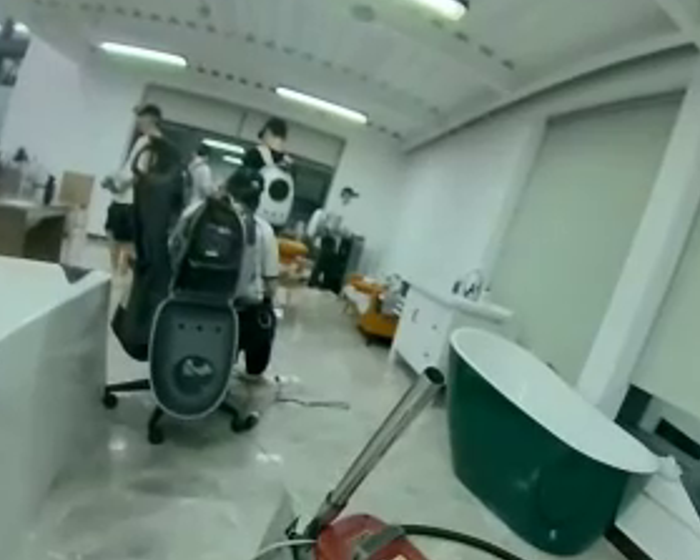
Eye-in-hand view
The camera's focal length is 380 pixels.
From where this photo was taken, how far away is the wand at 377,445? 507 millimetres.
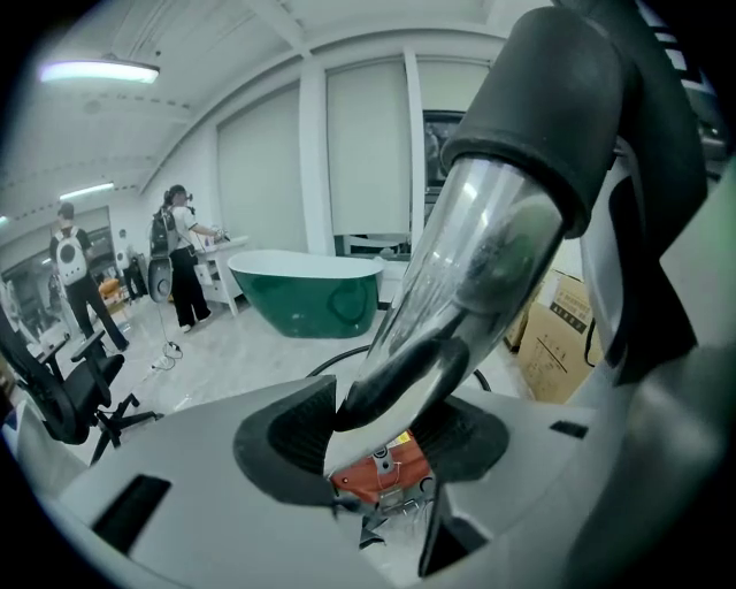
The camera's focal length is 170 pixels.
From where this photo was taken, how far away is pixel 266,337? 1301 millimetres.
